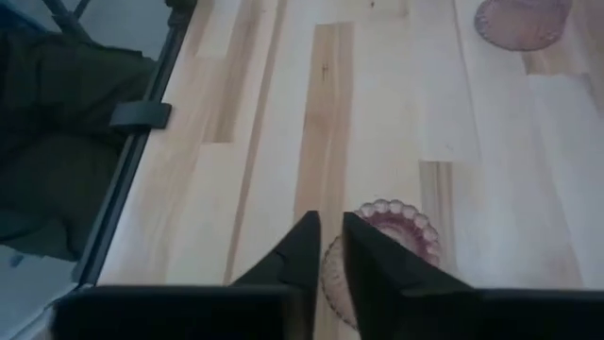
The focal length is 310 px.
Of point (479, 163) and point (134, 297), the more remote from the camera is point (479, 163).
A string stretched from point (65, 84) to point (90, 74) would measure 1.9 inches.
The depth of point (569, 85) is 9.2 inches.
In camera coordinates, point (552, 147) has a depth of 8.4 inches.
The camera is separated from point (65, 84) by 22.6 inches.
Point (552, 147) lies at a distance from point (382, 47) of about 6.1 inches.
The camera sees point (382, 47) at a depth of 10.8 inches.
